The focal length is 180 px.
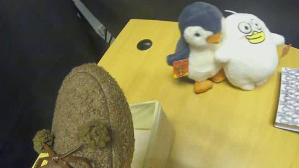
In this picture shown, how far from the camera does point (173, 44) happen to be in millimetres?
620

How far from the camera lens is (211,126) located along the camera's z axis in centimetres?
40.4

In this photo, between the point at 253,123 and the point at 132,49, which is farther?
the point at 132,49

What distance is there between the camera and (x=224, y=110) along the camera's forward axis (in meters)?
0.420

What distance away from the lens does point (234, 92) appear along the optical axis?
440 mm

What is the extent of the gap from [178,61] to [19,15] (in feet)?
2.427

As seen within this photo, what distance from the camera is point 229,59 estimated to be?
0.365 metres

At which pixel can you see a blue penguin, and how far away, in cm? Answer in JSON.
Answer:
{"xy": [199, 45], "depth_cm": 35.6}

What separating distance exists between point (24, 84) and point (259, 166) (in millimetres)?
986

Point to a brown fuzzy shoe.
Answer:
(90, 130)

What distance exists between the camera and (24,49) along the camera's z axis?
686mm

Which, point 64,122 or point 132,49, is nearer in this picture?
point 64,122

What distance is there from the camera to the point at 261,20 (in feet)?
1.078

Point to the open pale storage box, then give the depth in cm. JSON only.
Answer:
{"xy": [154, 138], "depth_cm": 26.5}

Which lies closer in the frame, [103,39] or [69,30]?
[69,30]

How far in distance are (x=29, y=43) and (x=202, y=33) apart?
766 mm

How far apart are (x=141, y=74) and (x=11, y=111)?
686 millimetres

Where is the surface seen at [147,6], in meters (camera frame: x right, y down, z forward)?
(0.006, -0.391, 0.721)

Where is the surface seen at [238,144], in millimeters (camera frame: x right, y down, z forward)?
(211, 150, 357)

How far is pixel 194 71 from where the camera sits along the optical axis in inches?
16.46

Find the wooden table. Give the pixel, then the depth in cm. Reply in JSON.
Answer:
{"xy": [229, 157], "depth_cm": 34.6}
